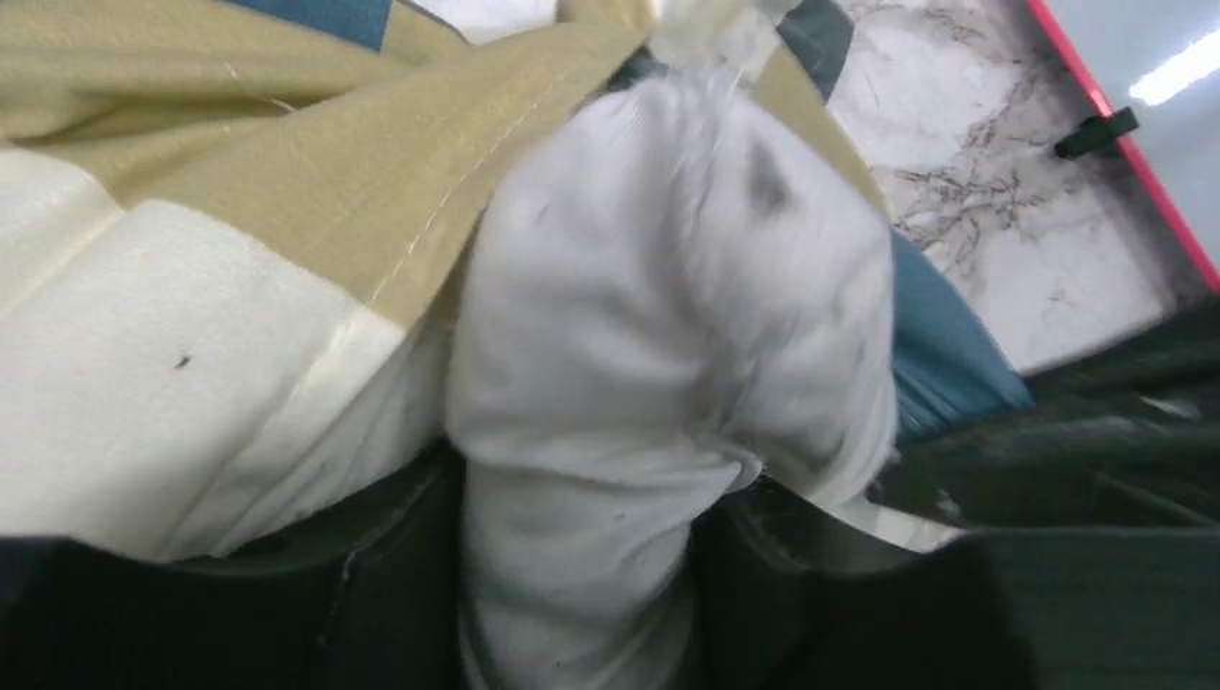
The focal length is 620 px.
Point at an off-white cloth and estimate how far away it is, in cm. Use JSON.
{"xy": [675, 319], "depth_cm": 8.4}
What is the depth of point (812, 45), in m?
0.32
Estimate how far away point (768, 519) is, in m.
0.09
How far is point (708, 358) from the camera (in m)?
0.09
